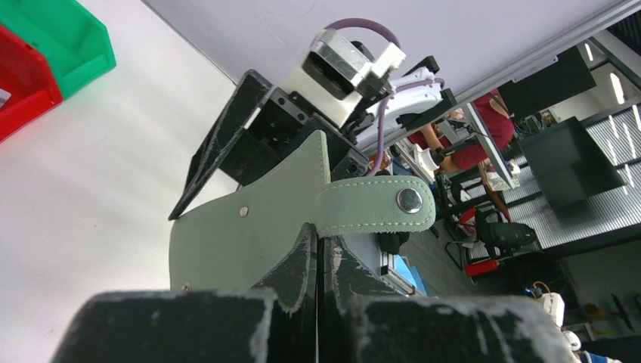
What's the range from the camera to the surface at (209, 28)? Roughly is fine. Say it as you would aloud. Seven hundred ninety-four millimetres.
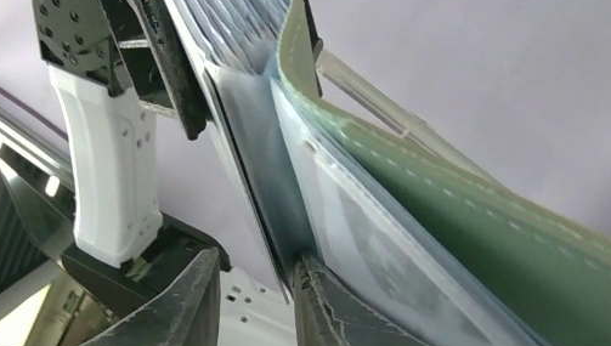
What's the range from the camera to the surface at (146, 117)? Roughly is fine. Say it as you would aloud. Three hundred sixty-seven millimetres.
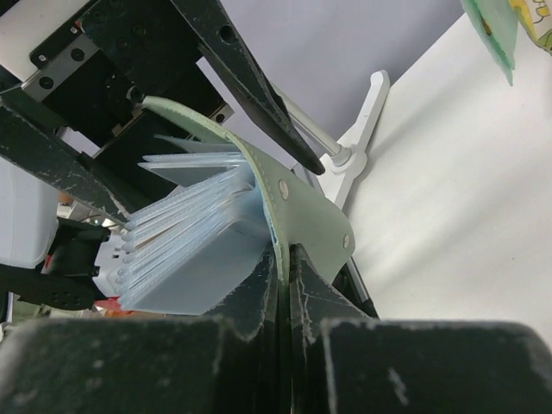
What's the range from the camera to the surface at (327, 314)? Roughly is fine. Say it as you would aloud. Seventy-nine millimetres.
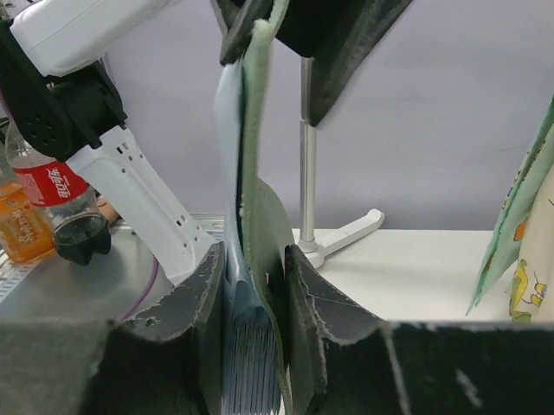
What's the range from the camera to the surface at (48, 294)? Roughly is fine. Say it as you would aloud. Six hundred fifty-five millimetres.
